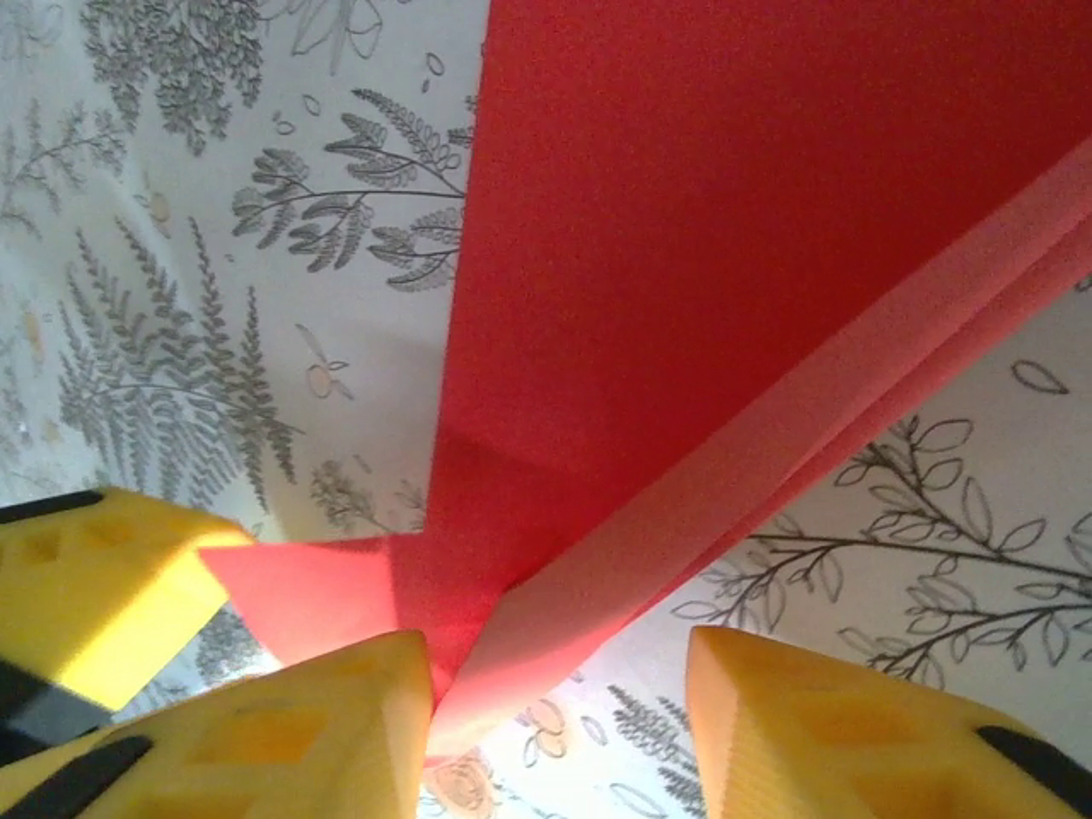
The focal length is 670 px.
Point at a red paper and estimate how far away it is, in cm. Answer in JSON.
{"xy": [707, 180], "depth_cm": 8.7}
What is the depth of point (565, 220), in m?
0.101
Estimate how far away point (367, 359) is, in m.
0.140
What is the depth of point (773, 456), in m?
0.089
